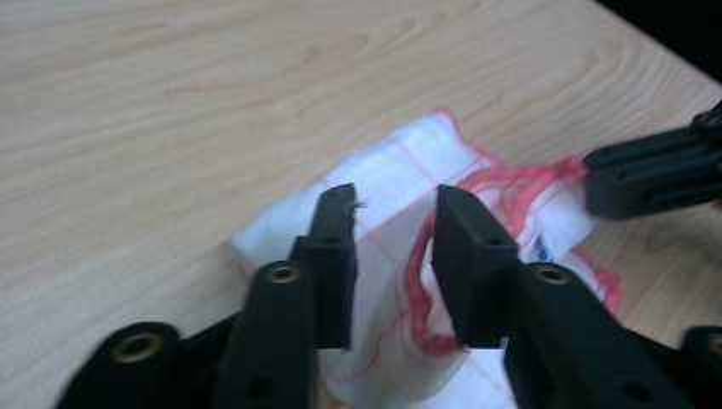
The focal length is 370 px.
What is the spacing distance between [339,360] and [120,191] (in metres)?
0.13

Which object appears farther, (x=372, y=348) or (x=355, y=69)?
(x=355, y=69)

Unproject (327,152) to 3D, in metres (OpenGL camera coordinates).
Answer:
(-0.018, 0.028, -0.200)

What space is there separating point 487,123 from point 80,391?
237 mm

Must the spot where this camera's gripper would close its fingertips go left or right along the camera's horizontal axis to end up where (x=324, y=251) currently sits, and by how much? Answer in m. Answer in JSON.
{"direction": "left", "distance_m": 0.017}

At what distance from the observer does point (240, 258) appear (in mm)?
140

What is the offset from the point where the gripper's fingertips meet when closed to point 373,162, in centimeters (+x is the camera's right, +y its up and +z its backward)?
(-0.4, 2.7, -5.7)

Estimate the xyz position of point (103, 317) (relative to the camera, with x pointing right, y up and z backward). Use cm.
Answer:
(-9.6, -4.2, -13.6)

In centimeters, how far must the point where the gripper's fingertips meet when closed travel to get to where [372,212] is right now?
4.1

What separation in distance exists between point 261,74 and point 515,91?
17.6 cm

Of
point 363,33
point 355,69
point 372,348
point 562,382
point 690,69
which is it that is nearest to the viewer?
point 562,382

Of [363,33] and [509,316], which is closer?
[509,316]

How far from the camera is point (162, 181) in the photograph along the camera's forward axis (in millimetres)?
171

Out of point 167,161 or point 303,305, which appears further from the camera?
point 167,161

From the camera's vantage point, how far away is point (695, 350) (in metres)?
0.06

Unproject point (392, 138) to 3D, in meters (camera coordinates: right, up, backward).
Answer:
(0.015, 0.033, -0.183)

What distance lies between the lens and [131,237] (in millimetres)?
154

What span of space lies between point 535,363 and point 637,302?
170mm

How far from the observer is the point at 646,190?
0.14 metres

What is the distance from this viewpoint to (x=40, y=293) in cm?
13.6

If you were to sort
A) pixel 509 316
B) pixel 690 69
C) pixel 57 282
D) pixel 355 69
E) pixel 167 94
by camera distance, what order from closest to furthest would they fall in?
pixel 509 316 → pixel 57 282 → pixel 167 94 → pixel 355 69 → pixel 690 69

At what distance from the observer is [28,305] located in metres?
0.13

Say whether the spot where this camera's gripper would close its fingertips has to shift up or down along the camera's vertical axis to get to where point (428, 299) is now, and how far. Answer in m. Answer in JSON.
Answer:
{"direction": "down", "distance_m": 0.019}

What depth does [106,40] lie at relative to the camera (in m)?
0.21

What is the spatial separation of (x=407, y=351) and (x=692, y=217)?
234mm

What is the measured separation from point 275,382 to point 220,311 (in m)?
0.11

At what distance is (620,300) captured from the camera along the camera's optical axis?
18.4cm
